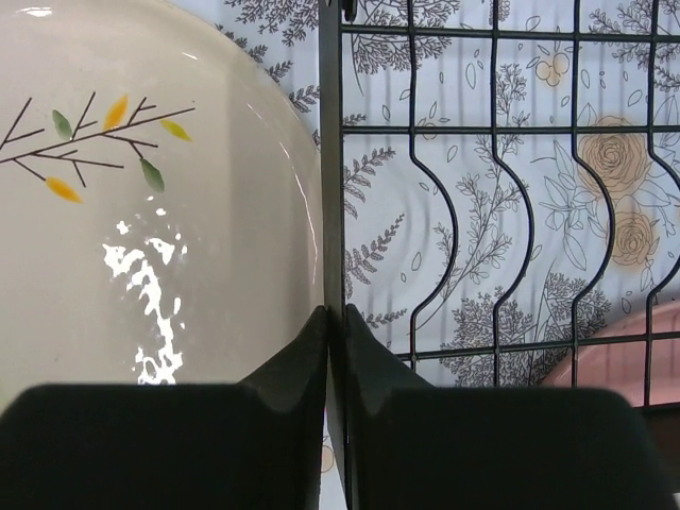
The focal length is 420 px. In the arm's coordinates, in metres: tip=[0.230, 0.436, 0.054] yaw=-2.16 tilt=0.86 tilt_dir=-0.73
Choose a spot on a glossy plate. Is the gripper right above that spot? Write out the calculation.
Glossy plate: at (162, 181)
Spot straight below the gripper: (326, 302)
Error right in the picture: about -0.066 m
Error up in the picture: about 0.050 m
Picture right, in the arm's axes = (cos(yaw), sin(yaw)) = (cos(-2.16), sin(-2.16)) = (-0.556, -0.831)
Picture up, in the arm's axes = (-sin(yaw), cos(yaw)) = (0.831, -0.556)
Move = error right * picture right + error up * picture up = -0.066 * (-0.556, -0.831) + 0.050 * (0.831, -0.556) = (0.078, 0.027) m
New position = tip + move = (0.230, 0.436) + (0.078, 0.027) = (0.308, 0.463) m
Length of the move = sqrt(0.078^2 + 0.027^2) = 0.083 m
Lined up (within 0.02 m)? 0.083 >= 0.02, so no
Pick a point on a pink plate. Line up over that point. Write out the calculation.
Pink plate: at (612, 367)
Spot straight below the gripper: (326, 302)
Error right in the picture: about 0.138 m
Error up in the picture: about -0.034 m
Picture right, in the arm's axes = (cos(yaw), sin(yaw)) = (cos(-2.16), sin(-2.16)) = (-0.556, -0.831)
Picture up, in the arm's axes = (-sin(yaw), cos(yaw)) = (0.831, -0.556)
Move = error right * picture right + error up * picture up = 0.138 * (-0.556, -0.831) + (-0.034) * (0.831, -0.556) = (-0.105, -0.096) m
New position = tip + move = (0.230, 0.436) + (-0.105, -0.096) = (0.125, 0.340) m
Length of the move = sqrt((-0.105)^2 + (-0.096)^2) = 0.142 m
Already lined up (within 0.02 m)? 0.142 >= 0.02, so no
